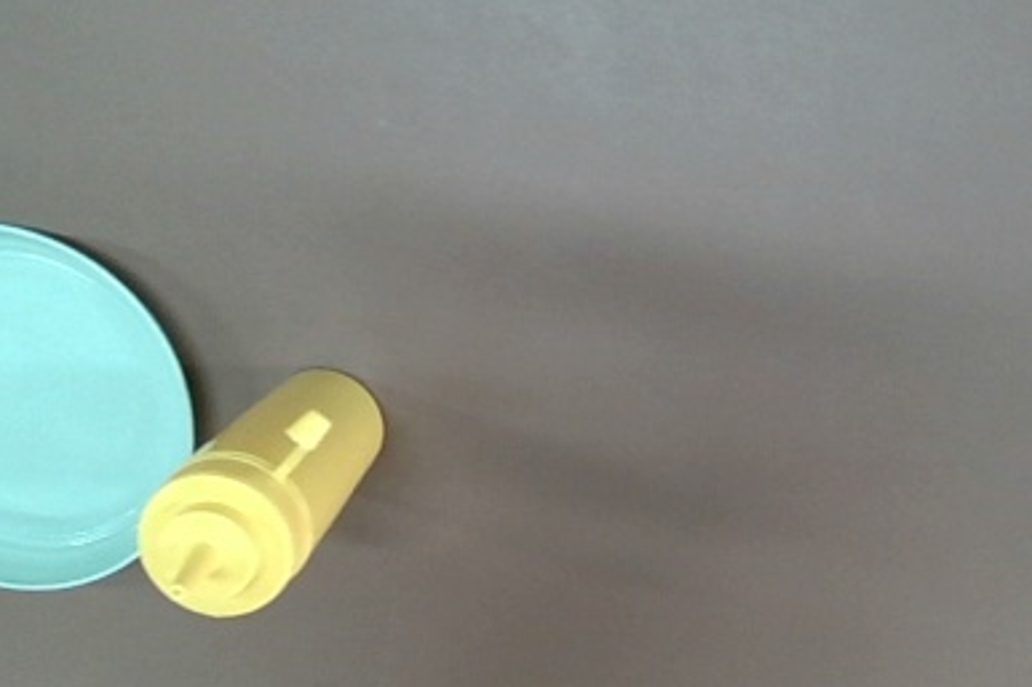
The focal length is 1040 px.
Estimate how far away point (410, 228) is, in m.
0.523
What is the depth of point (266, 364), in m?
0.547
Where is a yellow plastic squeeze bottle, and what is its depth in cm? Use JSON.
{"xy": [228, 533], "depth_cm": 39.1}
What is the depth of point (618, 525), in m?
0.571
